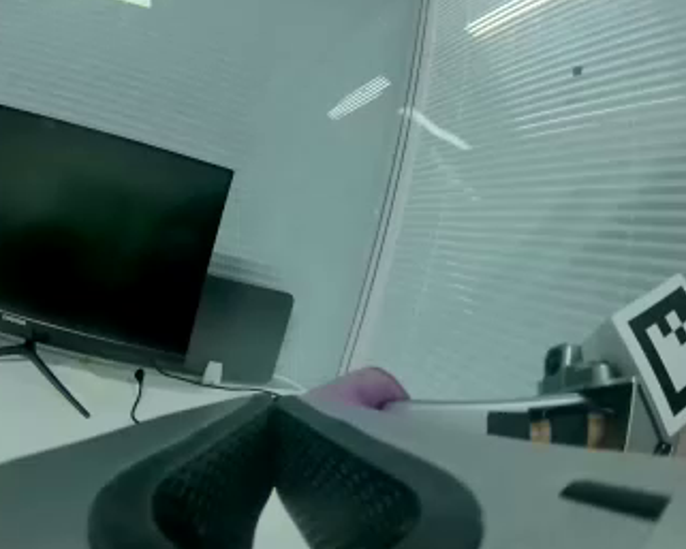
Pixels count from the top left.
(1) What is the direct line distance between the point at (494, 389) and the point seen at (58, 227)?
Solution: 82.4 cm.
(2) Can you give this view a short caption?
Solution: A tilted view past a gripper's dark fingers toward a desk beside glass and blinds.
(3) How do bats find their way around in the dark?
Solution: Many bats make high-pitched calls and listen for the echoes that bounce back.
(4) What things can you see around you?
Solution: I can see a black screen on a stand, a dark flat panel behind it, cables, window blinds, something pink, and a black-and-white square marker.
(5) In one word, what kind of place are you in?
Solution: Office
